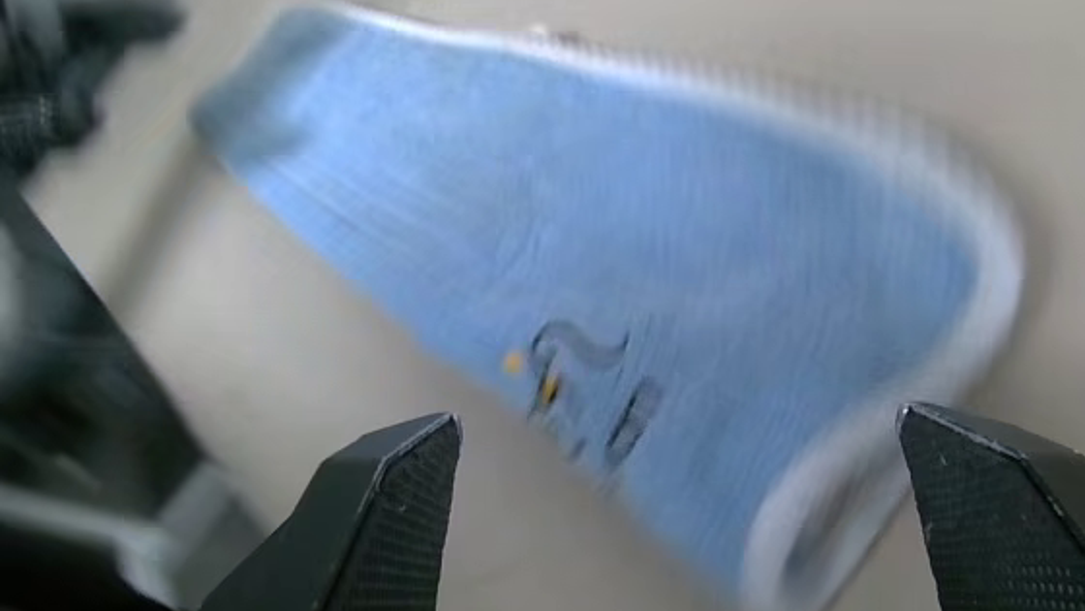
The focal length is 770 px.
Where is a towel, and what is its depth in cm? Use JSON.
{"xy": [640, 274], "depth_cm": 20.5}
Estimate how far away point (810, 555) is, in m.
0.152
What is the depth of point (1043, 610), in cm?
7.0
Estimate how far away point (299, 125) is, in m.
0.372
